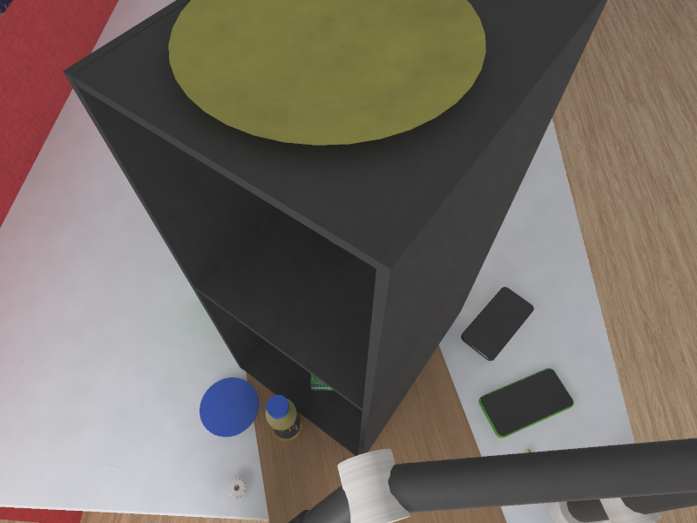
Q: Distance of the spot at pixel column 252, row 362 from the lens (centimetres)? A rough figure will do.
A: 81 centimetres
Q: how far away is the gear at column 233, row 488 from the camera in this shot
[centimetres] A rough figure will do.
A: 70 centimetres
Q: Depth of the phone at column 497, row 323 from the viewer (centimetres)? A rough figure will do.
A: 84 centimetres
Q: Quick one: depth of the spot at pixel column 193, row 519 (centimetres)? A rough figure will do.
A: 129 centimetres
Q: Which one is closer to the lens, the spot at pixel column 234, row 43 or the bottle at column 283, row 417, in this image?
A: the spot at pixel column 234, row 43
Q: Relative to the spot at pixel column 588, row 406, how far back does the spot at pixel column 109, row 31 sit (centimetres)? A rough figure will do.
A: 53 centimetres
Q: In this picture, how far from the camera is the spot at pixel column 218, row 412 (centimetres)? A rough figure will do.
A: 77 centimetres
